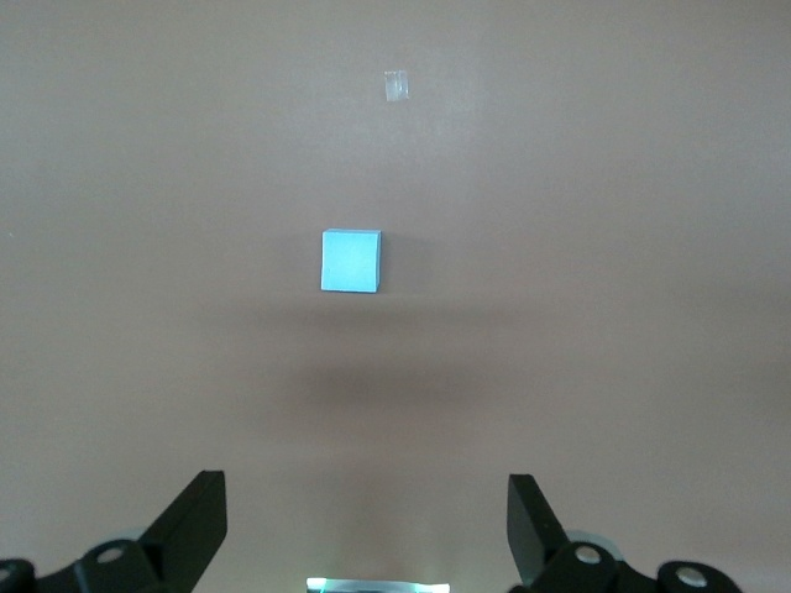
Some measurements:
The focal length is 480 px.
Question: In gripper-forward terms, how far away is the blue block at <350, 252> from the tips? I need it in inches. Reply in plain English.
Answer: Estimated 13.7 inches.

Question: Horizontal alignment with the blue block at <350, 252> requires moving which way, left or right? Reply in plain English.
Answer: Left, judging by the image.

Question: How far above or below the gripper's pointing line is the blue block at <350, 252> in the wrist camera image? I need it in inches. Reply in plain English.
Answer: That's 3.3 inches up, gripper frame.

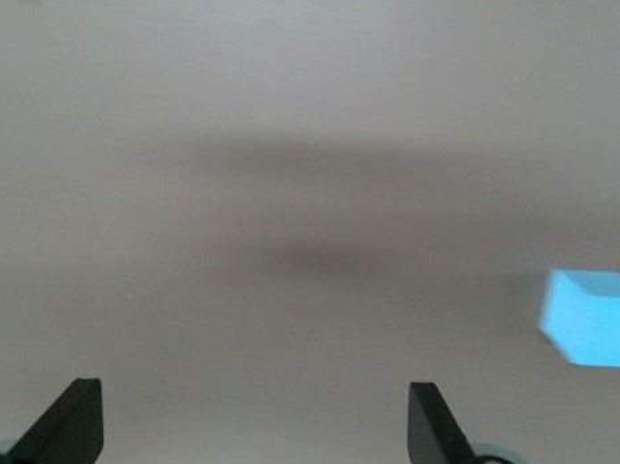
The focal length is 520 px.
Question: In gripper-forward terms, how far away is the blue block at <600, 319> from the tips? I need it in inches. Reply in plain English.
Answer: Estimated 9.5 inches.

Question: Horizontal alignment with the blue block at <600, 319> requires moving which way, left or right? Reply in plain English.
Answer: Right, judging by the image.

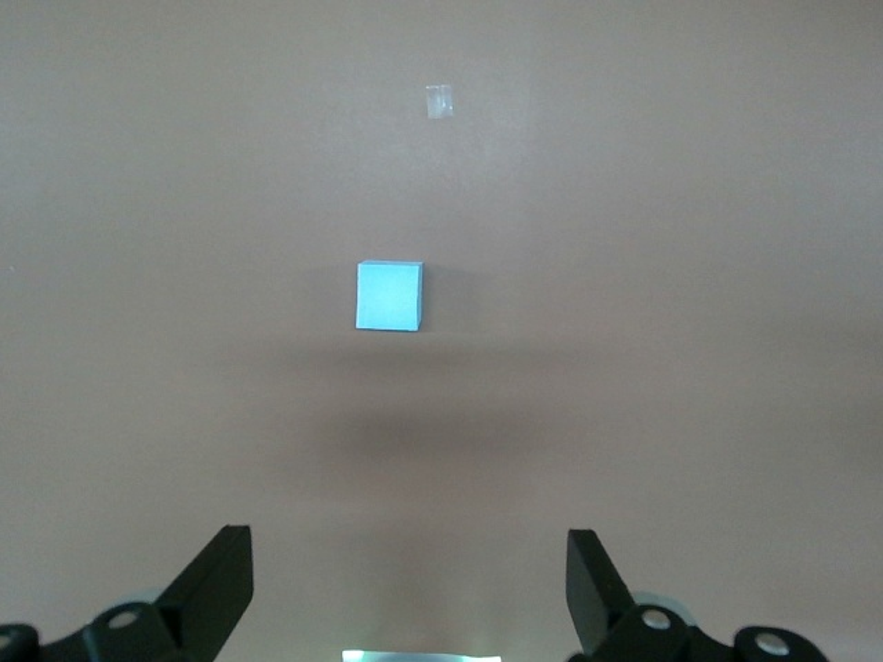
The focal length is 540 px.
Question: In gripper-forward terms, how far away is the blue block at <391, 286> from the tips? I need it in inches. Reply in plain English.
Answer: Estimated 13.8 inches.

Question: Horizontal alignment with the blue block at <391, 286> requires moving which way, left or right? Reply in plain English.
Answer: Left, judging by the image.

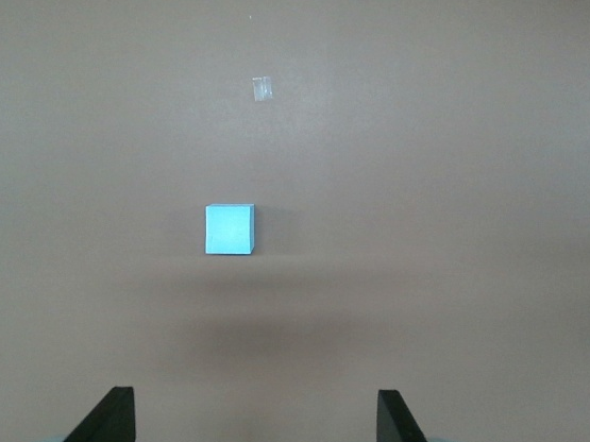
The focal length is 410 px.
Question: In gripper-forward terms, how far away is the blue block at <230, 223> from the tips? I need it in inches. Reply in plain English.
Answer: Estimated 14.8 inches.

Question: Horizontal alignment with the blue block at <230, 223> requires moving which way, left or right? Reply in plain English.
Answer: Left, judging by the image.

